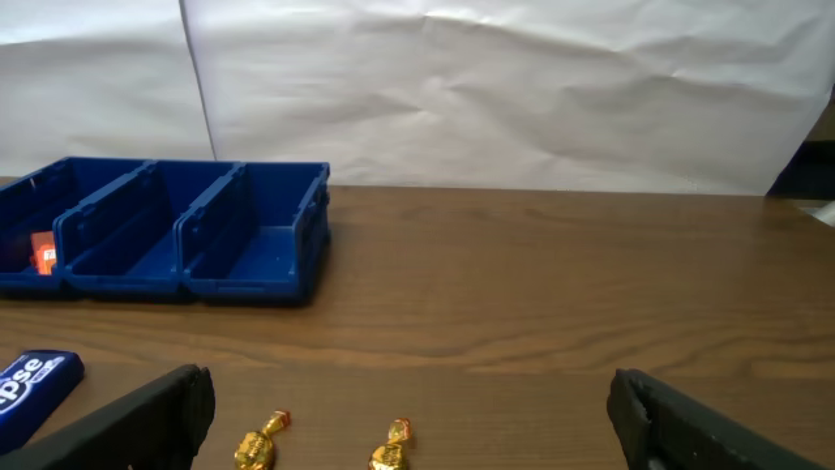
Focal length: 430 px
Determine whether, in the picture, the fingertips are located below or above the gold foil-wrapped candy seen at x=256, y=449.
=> Above
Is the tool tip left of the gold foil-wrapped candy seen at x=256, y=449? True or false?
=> False
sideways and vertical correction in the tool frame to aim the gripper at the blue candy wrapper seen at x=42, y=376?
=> 9.8 in to the left, then 5.4 in down
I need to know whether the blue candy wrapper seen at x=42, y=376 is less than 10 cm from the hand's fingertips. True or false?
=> False
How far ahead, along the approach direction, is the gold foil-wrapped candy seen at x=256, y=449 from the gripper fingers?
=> 3.5 in
